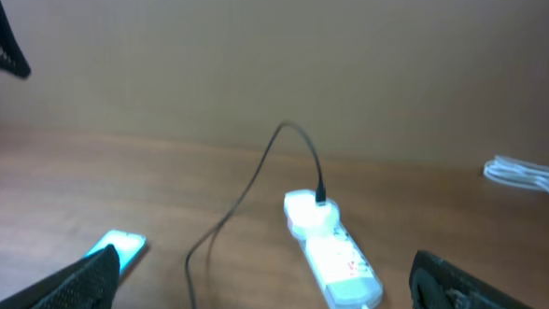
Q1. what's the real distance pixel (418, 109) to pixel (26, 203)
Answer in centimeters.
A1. Estimated: 74.6 cm.

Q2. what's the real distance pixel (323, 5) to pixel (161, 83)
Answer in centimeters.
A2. Estimated: 38.8 cm.

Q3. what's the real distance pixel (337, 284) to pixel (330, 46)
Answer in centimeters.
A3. Estimated: 42.4 cm.

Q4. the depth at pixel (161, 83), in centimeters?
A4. Around 68.1 cm.

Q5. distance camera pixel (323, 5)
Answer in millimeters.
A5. Roughly 547 mm.

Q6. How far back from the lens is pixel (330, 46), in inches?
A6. Pixel (330, 46) sits about 22.8 in away.

